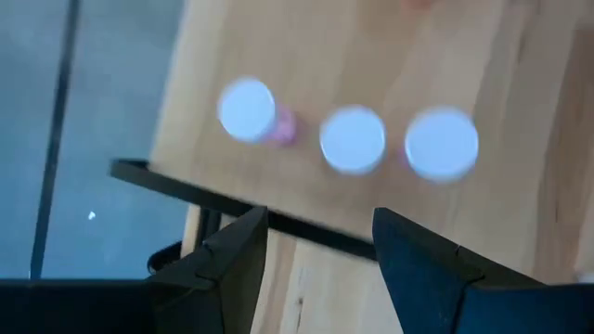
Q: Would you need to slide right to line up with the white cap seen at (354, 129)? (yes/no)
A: yes
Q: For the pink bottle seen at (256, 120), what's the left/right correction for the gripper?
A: With respect to the gripper tips, the lateral displacement of the pink bottle seen at (256, 120) is 2.9cm left.
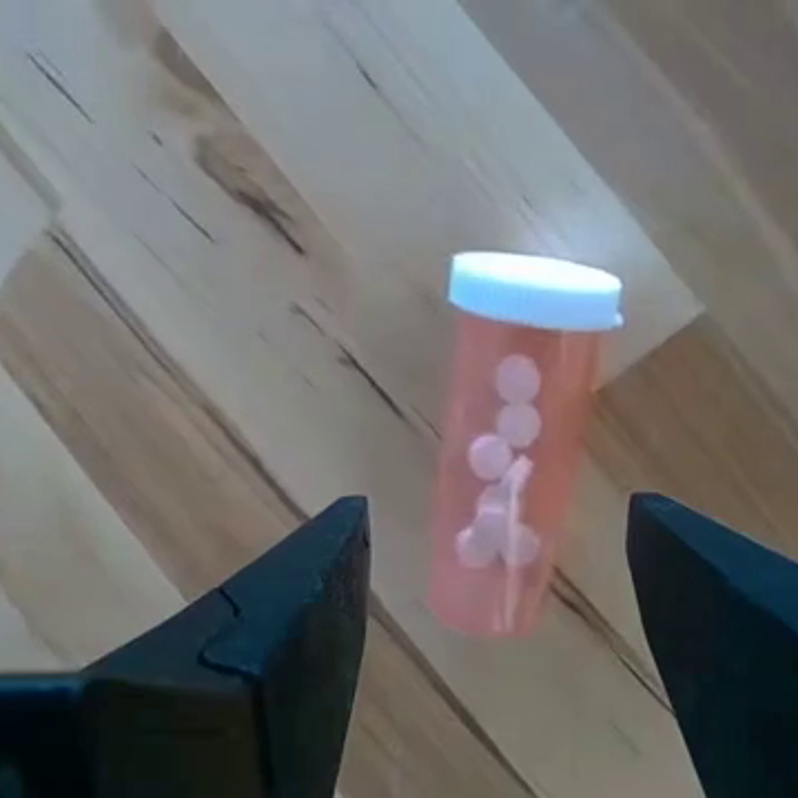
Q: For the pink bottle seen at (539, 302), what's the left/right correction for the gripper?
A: With respect to the gripper tips, the lateral displacement of the pink bottle is 0.4cm right.
